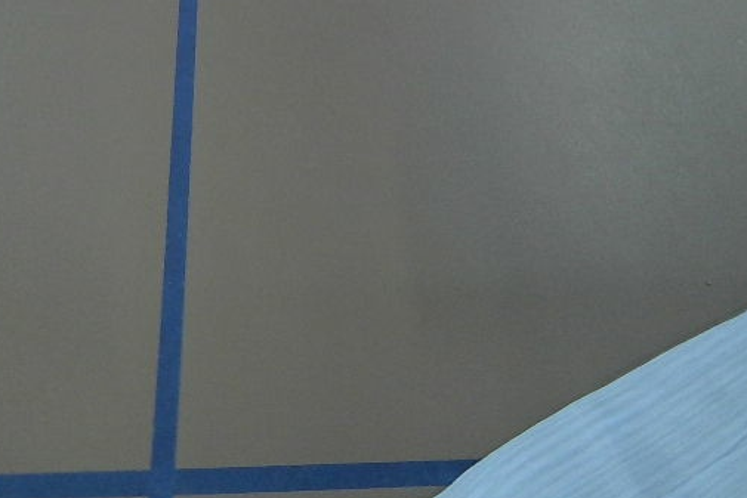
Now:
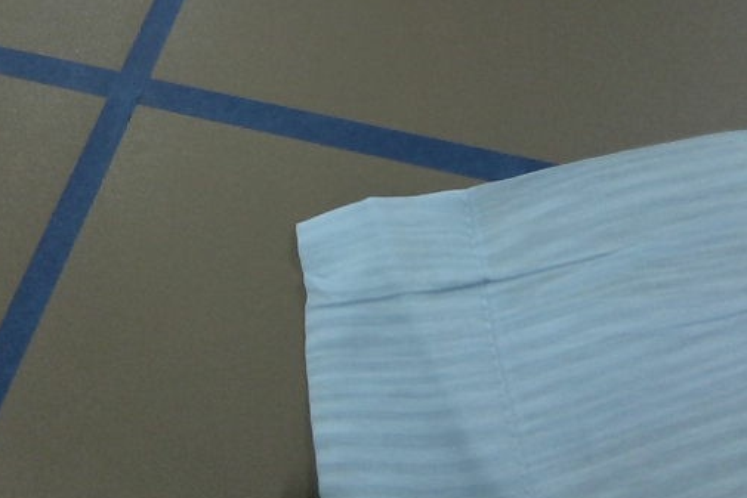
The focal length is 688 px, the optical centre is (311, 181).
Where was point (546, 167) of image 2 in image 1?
[471, 466]
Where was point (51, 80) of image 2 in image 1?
[96, 493]
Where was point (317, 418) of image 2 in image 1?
out of view
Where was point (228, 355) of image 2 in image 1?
out of view
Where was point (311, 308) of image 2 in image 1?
out of view
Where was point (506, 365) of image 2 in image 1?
out of view
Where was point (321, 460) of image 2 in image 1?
out of view
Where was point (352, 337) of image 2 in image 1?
out of view
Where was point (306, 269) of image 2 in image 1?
out of view
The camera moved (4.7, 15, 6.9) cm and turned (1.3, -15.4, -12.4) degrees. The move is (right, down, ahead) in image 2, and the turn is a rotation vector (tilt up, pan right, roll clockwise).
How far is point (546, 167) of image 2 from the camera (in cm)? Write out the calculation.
In image 1: (471, 466)
Lens distortion: small
Corrected for the turn = (471, 466) rotated by (-1.3, 15.4, 12.4) degrees = (608, 564)
Disparity in y = 564 - 167 = 397 px
Pixels from centre = 564 - 181 = 383 px
Depth = (focal length × move down - pixels from centre × move ahead) / disparity = (688 × 15 - 383 × 6.9) / 397 = (10320 - 2642.7) / 397 = 7677.3 / 397 = 19.3 cm
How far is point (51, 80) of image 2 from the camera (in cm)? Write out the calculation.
In image 1: (96, 493)
Lens distortion: small
Corrected for the turn = (96, 493) rotated by (-1.3, 15.4, 12.4) degrees = (225, 462)
Disparity in y = 462 - 80 = 382 px
Pixels from centre = 462 - 181 = 281 px
Depth = (focal length × move down - pixels from centre × move ahead) / disparity = (688 × 15 - 281 × 6.9) / 382 = (10320 - 1938.9) / 382 = 8381.1 / 382 = 21.9 cm
